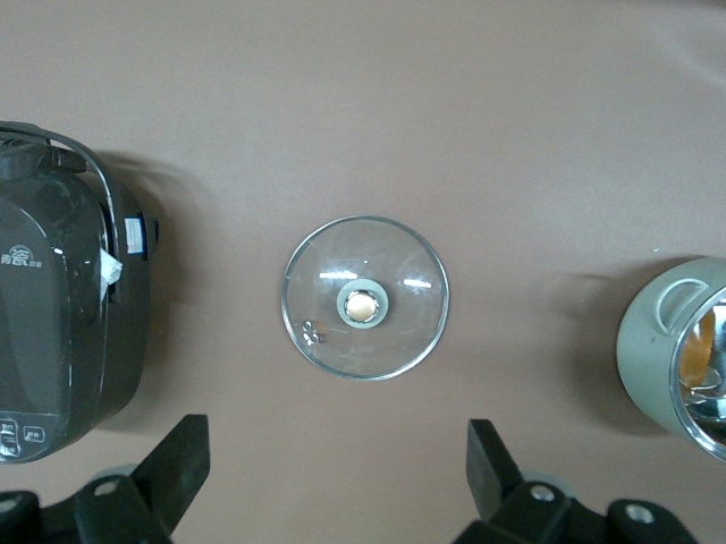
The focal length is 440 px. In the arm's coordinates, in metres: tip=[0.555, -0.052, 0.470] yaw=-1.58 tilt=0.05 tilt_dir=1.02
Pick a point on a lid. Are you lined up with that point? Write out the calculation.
Lid: pixel (366, 286)
Going straight down, the gripper lands at: (372, 304)
Error right in the picture ~ -0.007 m
Error up in the picture ~ 0.023 m
Picture right, in the arm's axes = (cos(yaw), sin(yaw)) = (cos(-1.58), sin(-1.58)) = (-0.009, -1.000)
Picture up, in the arm's axes = (-sin(yaw), cos(yaw)) = (1.000, -0.009)
Move = error right * picture right + error up * picture up = -0.007 * (-0.009, -1.000) + 0.023 * (1.000, -0.009) = (0.023, 0.007) m
Target = tip + move = (0.555, -0.052) + (0.023, 0.007) = (0.578, -0.045) m
Length of the move = sqrt(0.023**2 + 0.007**2) = 0.024 m
Lined up (within 0.02 m)? 0.024 >= 0.02, so no
